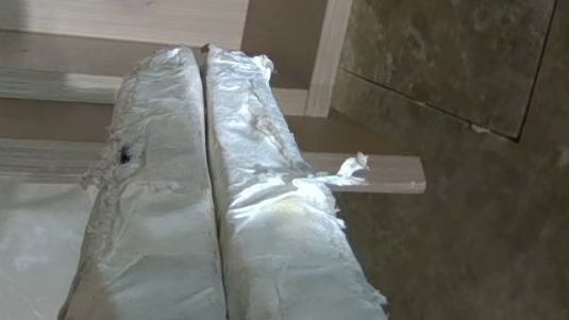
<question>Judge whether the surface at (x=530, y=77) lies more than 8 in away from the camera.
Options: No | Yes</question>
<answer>Yes</answer>
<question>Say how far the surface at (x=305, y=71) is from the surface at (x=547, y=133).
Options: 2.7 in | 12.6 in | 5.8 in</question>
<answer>5.8 in</answer>
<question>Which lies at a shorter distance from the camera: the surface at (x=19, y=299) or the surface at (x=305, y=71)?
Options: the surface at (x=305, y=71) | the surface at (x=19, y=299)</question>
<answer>the surface at (x=305, y=71)</answer>
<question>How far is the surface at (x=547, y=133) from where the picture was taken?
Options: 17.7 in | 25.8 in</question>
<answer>17.7 in</answer>
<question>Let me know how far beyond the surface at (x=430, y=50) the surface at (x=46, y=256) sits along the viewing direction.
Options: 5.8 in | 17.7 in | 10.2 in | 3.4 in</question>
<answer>10.2 in</answer>
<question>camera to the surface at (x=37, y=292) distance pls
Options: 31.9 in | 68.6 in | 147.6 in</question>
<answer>31.9 in</answer>
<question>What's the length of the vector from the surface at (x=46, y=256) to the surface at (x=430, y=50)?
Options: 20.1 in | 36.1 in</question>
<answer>20.1 in</answer>
